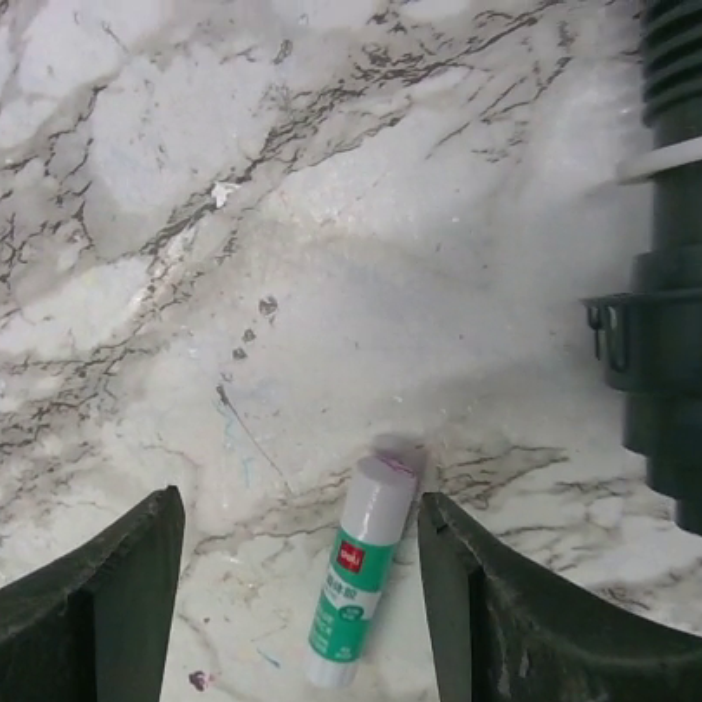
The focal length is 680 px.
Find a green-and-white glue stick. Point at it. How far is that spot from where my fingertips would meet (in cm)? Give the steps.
Where the fingertips would meet: at (299, 510), depth ≈ 14.9 cm
Green-and-white glue stick: at (383, 486), depth ≈ 20.4 cm
Forward = object depth - fingertip depth = 20.4 - 14.9 = 5.5 cm
Right of the fingertips ≈ 2.3 cm
Down from the fingertips ≈ 0.0 cm
Distance = √(forward² + right² + down²) = √(5.5² + 2.3² + 0.0²) = 6.0 cm
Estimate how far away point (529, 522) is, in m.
0.211
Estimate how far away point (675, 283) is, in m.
0.132
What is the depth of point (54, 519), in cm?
27.3
